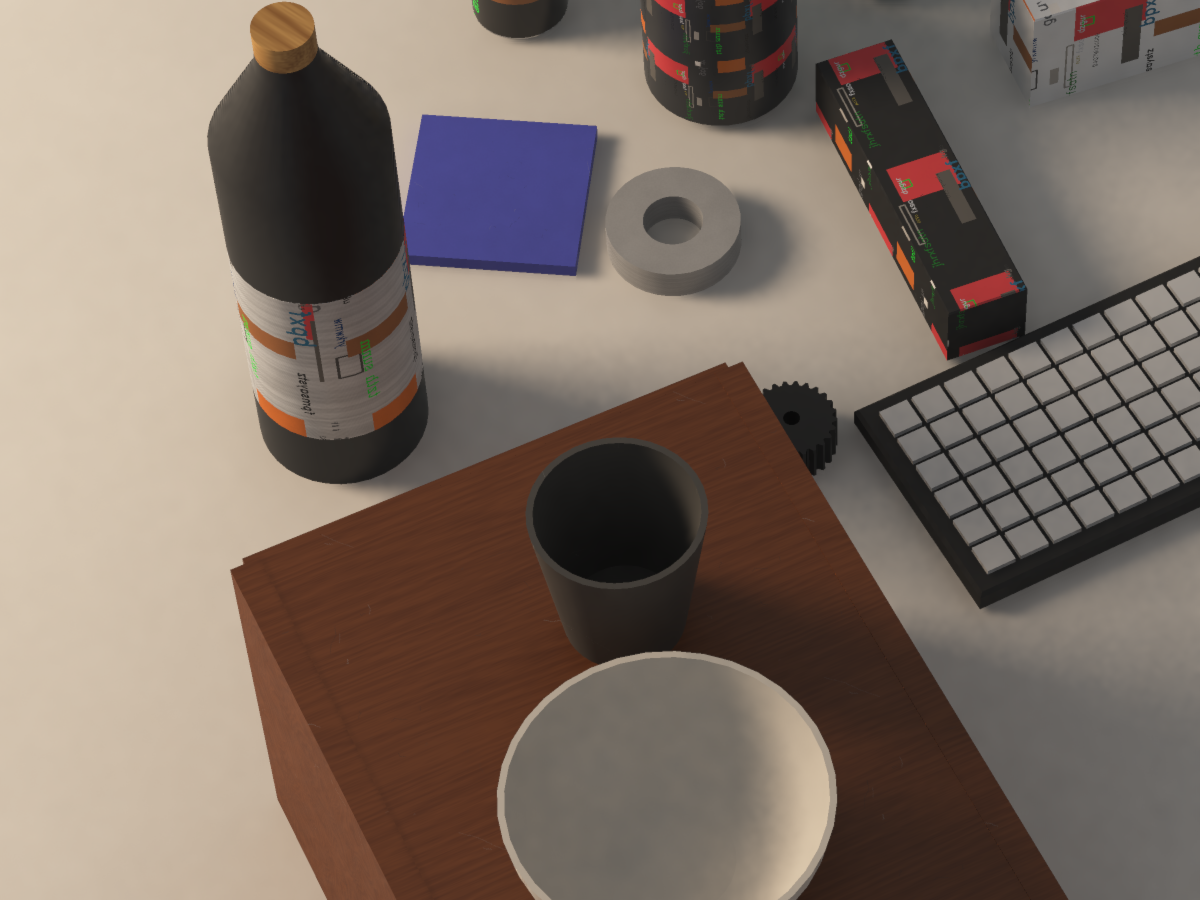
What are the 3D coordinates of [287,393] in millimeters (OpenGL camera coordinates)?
(-156, 28, -2246)

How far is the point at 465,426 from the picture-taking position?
232.0cm

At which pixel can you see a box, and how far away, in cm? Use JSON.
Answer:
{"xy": [920, 200], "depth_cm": 233.9}

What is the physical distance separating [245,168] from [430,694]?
0.286 metres

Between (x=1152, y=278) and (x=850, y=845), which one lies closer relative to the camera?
(x=850, y=845)

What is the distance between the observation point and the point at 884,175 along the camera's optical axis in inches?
92.49

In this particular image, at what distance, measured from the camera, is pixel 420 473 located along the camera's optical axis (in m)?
2.305

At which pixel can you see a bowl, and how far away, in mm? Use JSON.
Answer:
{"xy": [667, 785], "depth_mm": 1949}

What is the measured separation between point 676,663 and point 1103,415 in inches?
17.19

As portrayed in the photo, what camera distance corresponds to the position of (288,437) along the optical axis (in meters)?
2.282

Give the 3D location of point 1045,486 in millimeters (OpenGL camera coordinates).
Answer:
(225, -18, -2262)

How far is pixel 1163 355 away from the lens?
7.562 ft

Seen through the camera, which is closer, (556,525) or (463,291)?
(556,525)

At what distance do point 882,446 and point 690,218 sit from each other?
0.185 m

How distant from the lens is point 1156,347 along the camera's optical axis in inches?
90.87

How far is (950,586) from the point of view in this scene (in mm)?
2251

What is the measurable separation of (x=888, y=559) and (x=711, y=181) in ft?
0.808

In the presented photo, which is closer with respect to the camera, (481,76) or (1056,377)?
(1056,377)

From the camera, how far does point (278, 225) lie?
2127mm
